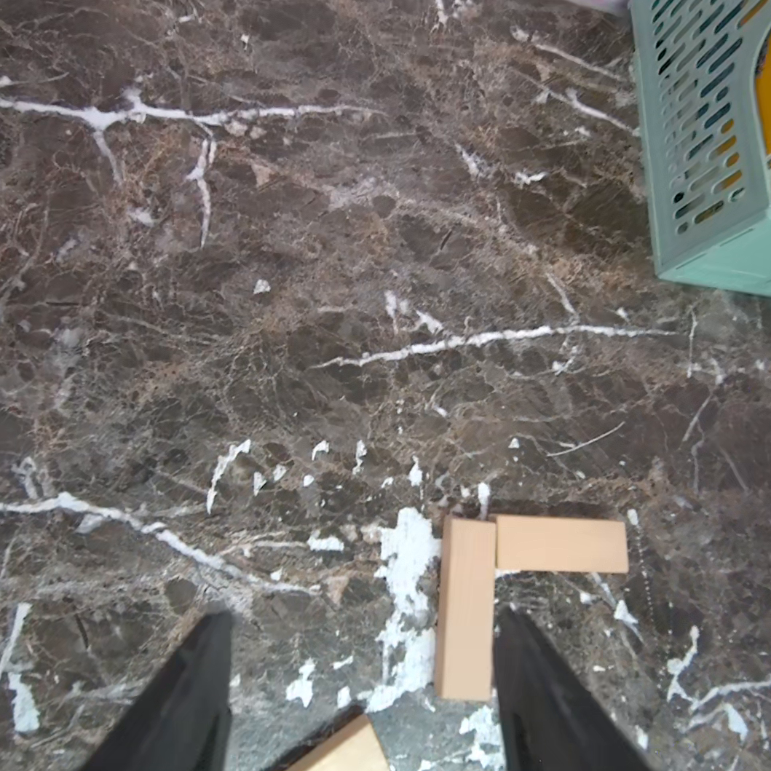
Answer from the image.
depth of the plank at pixel 539,544 = 29.3cm
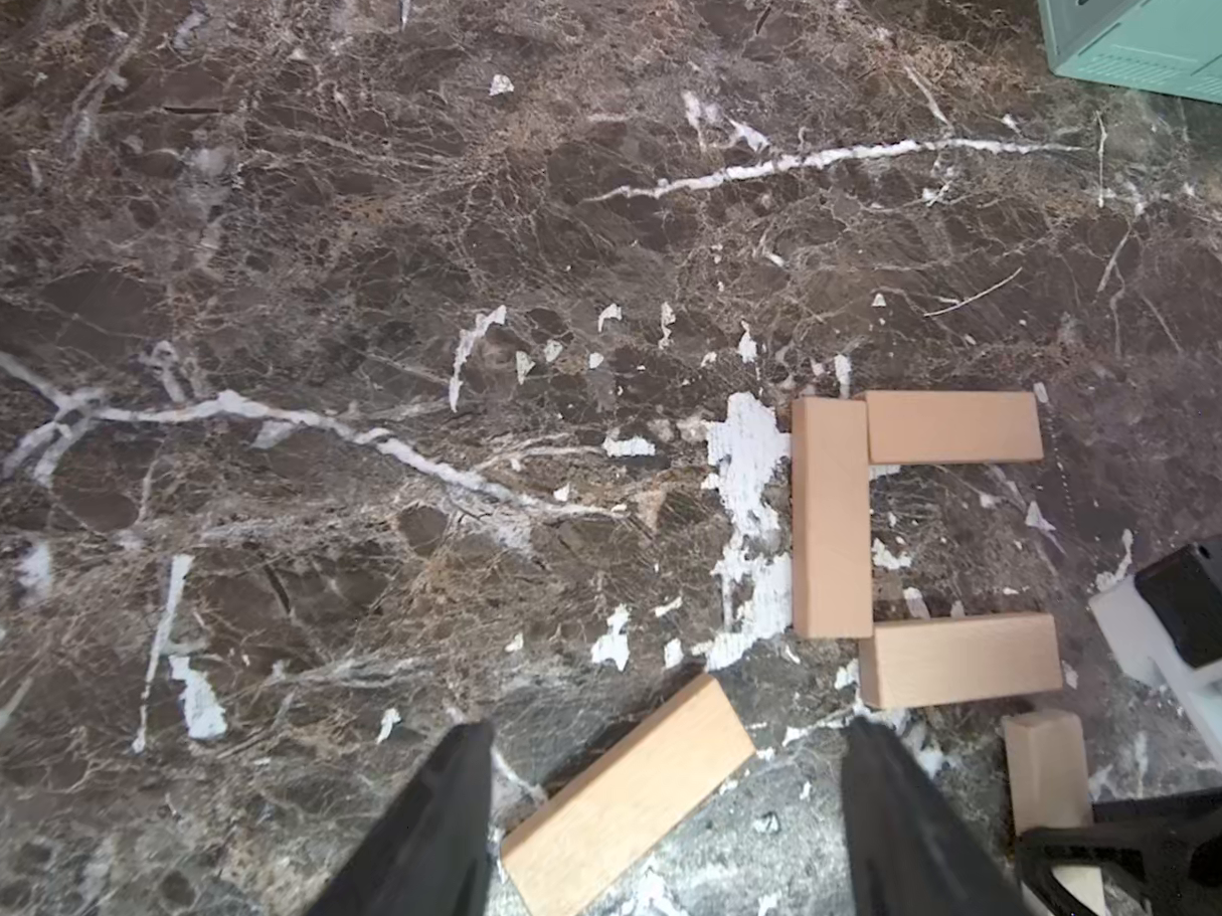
depth of the block at pixel 649,783 = 23.4cm
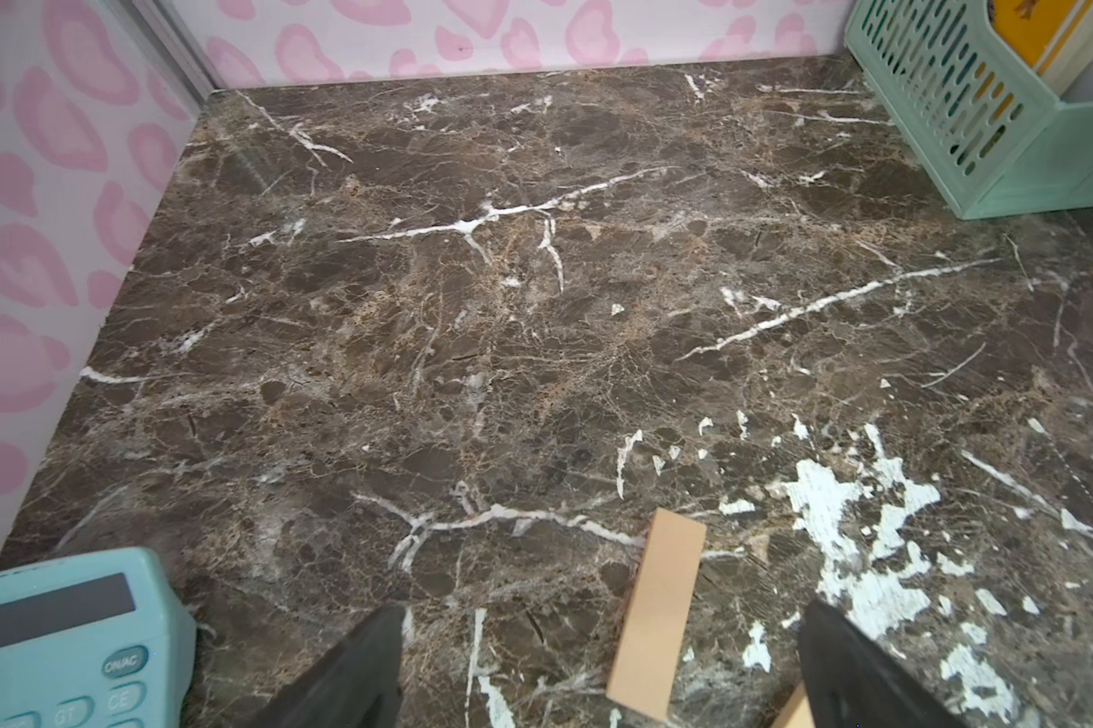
depth of the block at pixel 652,636 = 21.3cm
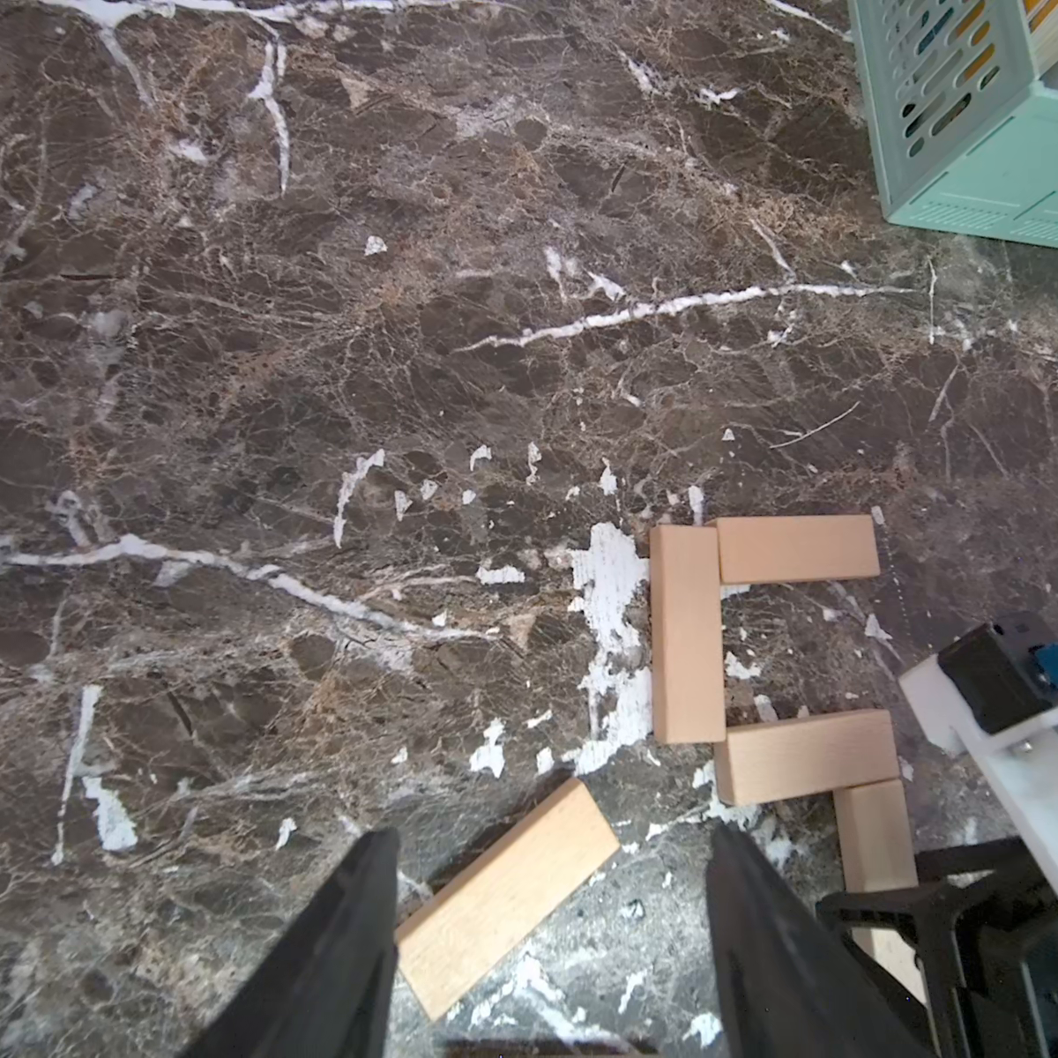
depth of the block at pixel 525,875 = 22.7cm
